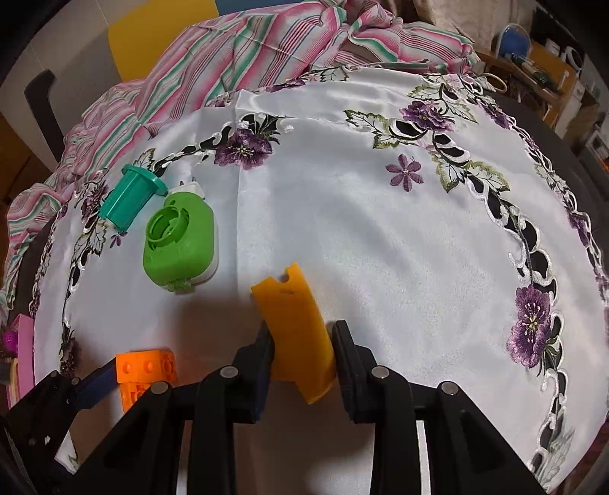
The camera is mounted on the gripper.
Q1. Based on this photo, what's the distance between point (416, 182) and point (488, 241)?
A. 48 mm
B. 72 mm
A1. B.

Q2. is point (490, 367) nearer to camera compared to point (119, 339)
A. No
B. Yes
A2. B.

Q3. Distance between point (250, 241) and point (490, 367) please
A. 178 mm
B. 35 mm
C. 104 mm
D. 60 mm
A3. A.

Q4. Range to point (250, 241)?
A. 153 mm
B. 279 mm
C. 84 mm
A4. A.

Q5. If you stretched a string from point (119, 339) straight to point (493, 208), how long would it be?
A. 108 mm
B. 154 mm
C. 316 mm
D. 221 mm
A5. C.

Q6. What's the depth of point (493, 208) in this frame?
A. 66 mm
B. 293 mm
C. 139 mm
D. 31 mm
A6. C.

